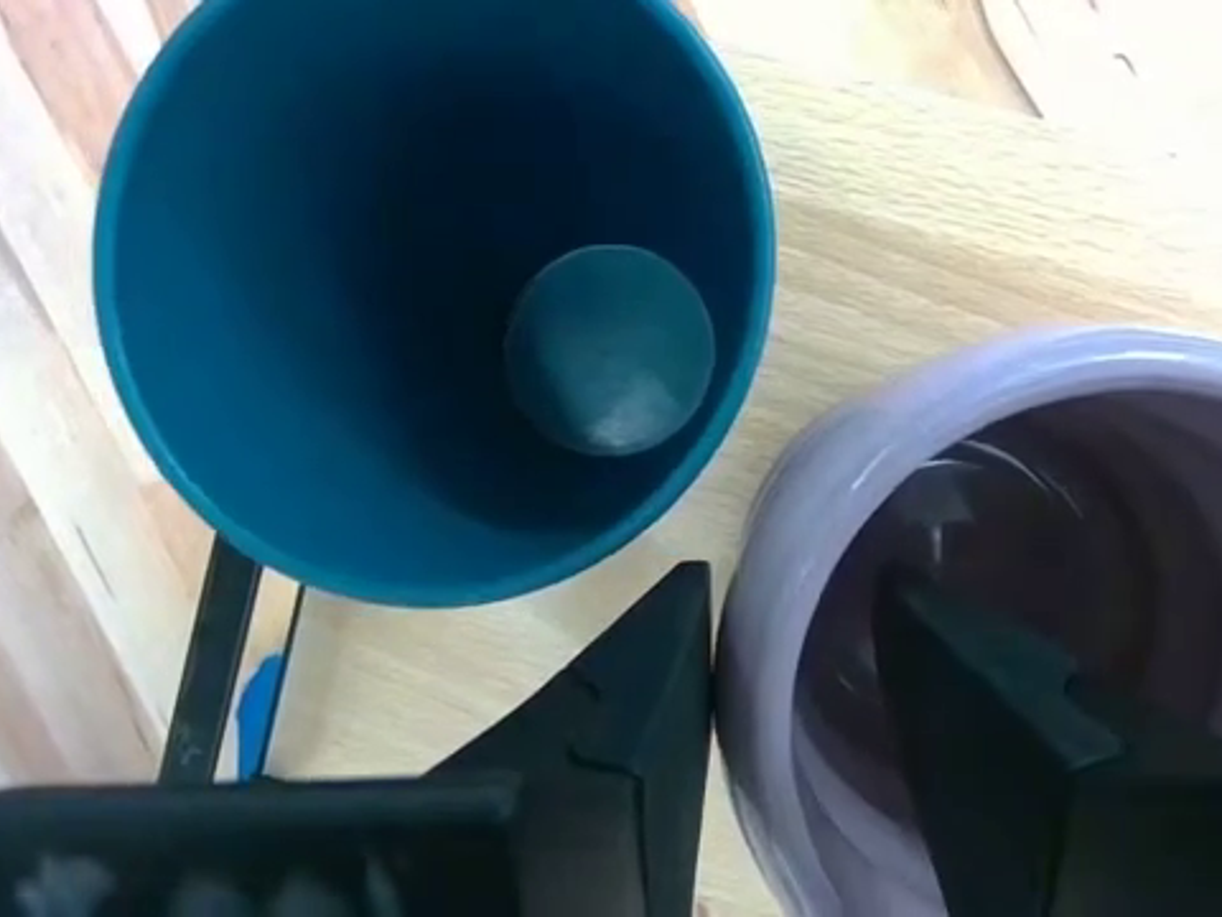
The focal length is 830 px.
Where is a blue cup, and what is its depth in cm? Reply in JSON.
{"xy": [372, 151], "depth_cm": 12.5}
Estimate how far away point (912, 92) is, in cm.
19.4
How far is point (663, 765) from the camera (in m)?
0.063
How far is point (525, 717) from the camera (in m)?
0.065
